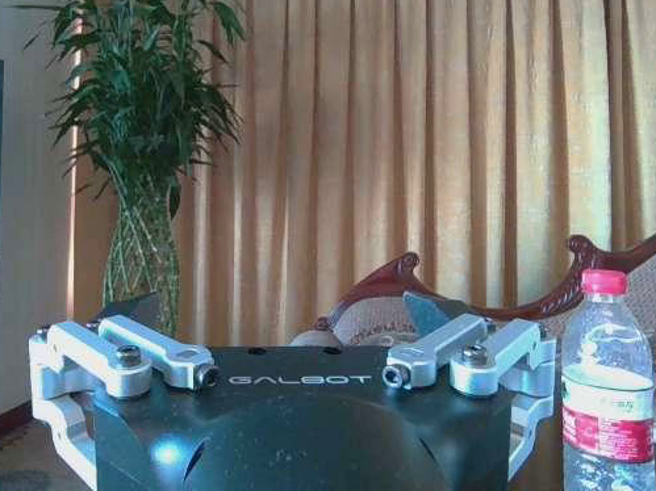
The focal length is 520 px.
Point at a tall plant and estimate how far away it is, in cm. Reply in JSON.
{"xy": [147, 110], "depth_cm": 196.9}
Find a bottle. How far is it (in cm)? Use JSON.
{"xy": [606, 356], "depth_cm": 42.3}
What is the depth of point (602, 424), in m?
0.416
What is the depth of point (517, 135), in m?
2.305
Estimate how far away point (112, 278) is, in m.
1.998
